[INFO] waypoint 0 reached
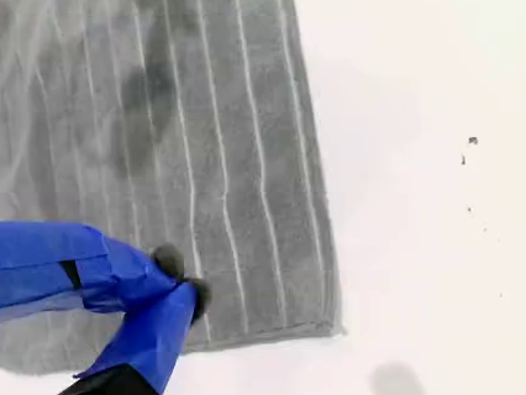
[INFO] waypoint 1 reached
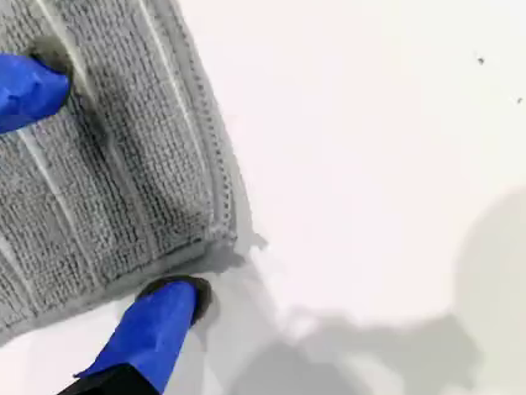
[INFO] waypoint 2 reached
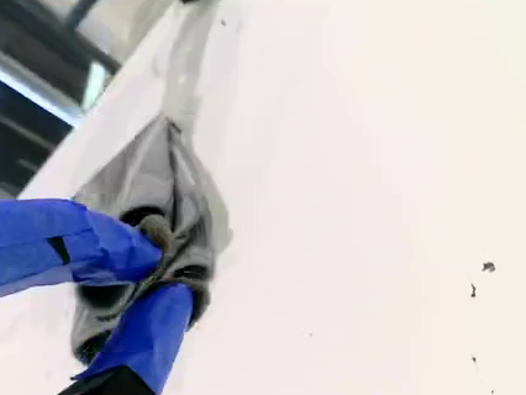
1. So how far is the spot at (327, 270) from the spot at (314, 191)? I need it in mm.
49 millimetres.
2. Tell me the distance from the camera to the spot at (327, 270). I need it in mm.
221 millimetres.
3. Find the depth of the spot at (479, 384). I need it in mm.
159 millimetres.
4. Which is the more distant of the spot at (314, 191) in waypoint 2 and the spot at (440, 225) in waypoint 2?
The spot at (314, 191) in waypoint 2.
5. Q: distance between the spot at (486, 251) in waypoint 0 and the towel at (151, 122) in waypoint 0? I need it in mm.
195 millimetres.
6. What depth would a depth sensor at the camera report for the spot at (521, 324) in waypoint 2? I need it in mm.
162 millimetres.
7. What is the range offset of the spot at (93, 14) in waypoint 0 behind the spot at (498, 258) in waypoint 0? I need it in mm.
138 millimetres.
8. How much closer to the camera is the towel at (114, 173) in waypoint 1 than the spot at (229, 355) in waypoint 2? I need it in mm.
74 millimetres.
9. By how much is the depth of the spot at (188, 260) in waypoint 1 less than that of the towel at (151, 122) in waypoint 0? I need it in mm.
175 millimetres.
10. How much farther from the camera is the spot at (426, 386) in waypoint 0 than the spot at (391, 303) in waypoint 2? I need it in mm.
41 millimetres.
